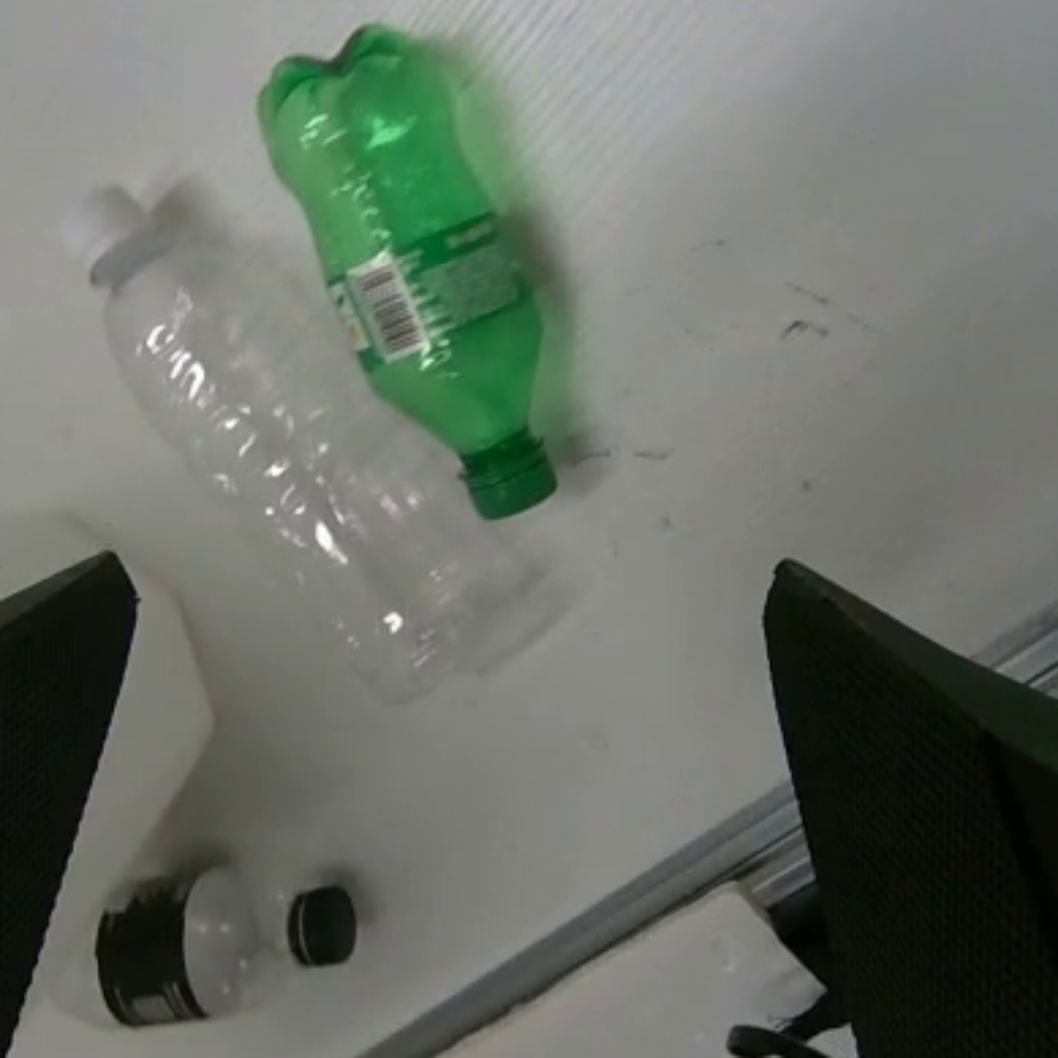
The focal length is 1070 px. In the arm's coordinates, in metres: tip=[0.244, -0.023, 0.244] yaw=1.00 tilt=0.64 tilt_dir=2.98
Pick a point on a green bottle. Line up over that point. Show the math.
Green bottle: pixel (431, 295)
Going straight down, the gripper lands at: (671, 306)
Error right in the image ~ -0.068 m
Error up in the image ~ 0.009 m
Image right, in the arm's axes = (cos(yaw), sin(yaw)) = (cos(1.00), sin(1.00)) = (0.540, 0.841)
Image up, in the arm's axes = (-sin(yaw), cos(yaw)) = (-0.841, 0.540)
Move = error right * image right + error up * image up = -0.068 * (0.540, 0.841) + 0.009 * (-0.841, 0.540) = (-0.044, -0.052) m
Goal = tip + move = (0.244, -0.023) + (-0.044, -0.052) = (0.200, -0.075) m
Distance to move = sqrt((-0.044)**2 + (-0.052)**2) = 0.068 m
Lined up to begin with (within 0.02 m)? 0.068 >= 0.02, so no
